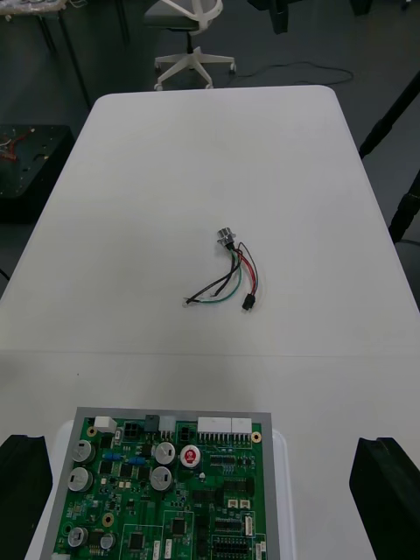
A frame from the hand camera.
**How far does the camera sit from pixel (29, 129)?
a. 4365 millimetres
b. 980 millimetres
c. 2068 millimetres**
c

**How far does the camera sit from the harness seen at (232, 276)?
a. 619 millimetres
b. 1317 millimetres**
a

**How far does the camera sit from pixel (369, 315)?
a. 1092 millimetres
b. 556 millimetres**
b

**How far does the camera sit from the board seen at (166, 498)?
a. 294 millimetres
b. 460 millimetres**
a

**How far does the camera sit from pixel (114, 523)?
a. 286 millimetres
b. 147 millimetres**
a

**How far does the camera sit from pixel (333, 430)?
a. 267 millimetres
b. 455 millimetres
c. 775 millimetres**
b

